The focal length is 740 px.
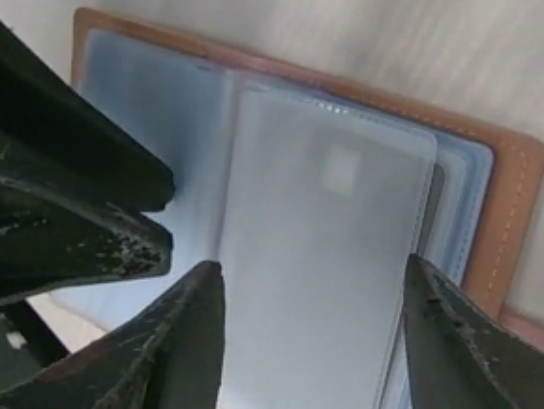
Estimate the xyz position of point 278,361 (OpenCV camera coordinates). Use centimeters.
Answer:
(0.2, 4.3, 20.4)

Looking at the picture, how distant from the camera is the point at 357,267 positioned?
18.3 cm

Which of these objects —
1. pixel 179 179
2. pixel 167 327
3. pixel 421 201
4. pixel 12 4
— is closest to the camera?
pixel 167 327

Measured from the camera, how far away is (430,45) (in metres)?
0.172

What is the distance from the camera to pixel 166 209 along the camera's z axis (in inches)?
8.77

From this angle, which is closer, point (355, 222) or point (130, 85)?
point (355, 222)

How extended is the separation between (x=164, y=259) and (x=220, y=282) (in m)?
0.062

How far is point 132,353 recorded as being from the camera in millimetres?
97

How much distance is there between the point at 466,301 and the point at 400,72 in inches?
3.03

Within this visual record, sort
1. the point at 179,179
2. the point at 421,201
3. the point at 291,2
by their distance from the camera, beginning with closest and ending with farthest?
the point at 421,201 < the point at 291,2 < the point at 179,179

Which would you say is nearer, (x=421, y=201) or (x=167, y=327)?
(x=167, y=327)

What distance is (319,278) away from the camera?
191mm

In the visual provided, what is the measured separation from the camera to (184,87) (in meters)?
0.213

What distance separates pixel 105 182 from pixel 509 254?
0.110 meters

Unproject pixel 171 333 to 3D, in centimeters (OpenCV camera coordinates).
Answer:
(-1.4, 1.8, 10.5)

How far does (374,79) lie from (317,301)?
0.193 feet

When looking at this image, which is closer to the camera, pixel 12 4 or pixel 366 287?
pixel 366 287

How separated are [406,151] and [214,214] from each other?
64 mm

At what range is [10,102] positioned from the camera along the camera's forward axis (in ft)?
0.616

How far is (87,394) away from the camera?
83mm

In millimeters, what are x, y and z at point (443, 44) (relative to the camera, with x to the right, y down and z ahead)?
(41, -38, 170)

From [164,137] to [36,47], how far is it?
0.076m

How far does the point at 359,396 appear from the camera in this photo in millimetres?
189
